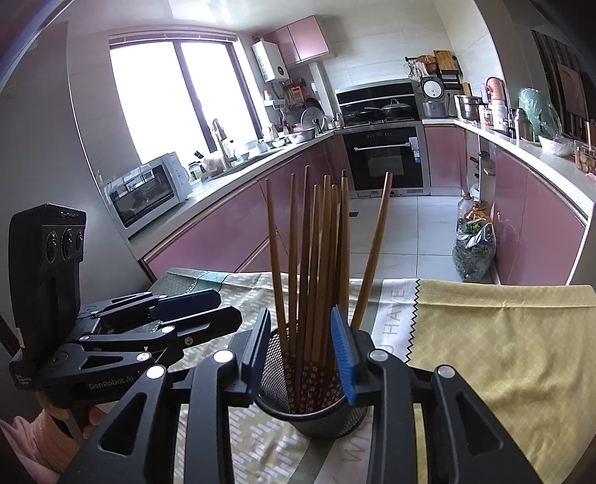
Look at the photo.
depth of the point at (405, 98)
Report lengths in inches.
69.7
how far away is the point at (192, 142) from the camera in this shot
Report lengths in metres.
1.471
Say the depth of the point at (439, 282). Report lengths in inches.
10.6
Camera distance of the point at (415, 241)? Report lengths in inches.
60.1
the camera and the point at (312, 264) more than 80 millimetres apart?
yes
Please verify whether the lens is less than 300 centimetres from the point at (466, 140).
yes
